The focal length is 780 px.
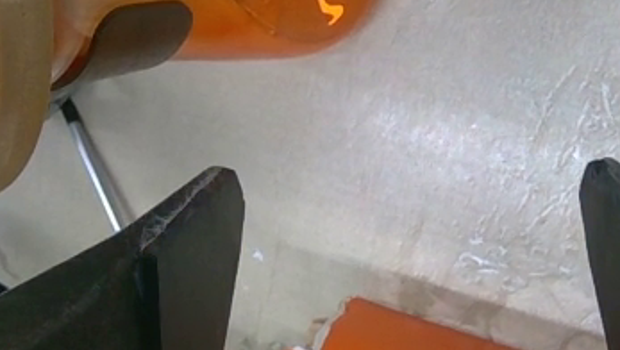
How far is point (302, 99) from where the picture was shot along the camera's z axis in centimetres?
29.4

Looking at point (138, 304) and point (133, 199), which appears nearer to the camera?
point (138, 304)

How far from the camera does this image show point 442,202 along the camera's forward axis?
266 millimetres

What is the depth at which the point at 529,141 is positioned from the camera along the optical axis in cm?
23.6

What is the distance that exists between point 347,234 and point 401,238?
2.5 cm

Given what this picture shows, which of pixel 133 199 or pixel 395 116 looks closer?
pixel 395 116

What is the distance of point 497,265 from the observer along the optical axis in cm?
25.9

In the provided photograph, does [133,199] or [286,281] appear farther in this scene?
[133,199]

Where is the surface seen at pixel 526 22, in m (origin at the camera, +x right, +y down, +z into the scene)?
(0.065, -0.046, 0.224)

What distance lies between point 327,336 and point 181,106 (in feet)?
0.402

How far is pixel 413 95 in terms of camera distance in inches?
10.24

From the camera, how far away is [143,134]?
0.366 metres

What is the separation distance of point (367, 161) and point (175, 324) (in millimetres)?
175

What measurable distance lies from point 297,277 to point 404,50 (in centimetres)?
11.6

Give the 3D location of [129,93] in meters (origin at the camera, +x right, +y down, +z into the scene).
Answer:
(-0.080, -0.037, 0.364)

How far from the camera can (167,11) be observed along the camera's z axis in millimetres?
198

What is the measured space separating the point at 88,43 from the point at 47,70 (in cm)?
3.3

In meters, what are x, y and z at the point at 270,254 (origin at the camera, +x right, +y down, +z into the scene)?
(-0.015, 0.033, 0.335)

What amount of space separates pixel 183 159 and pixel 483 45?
6.41 inches

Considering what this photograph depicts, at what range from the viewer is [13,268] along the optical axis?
1.633 ft

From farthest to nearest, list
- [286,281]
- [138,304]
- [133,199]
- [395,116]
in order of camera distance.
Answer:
[133,199]
[286,281]
[395,116]
[138,304]

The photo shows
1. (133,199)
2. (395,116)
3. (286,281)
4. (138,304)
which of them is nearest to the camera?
(138,304)

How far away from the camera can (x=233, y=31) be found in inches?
8.66
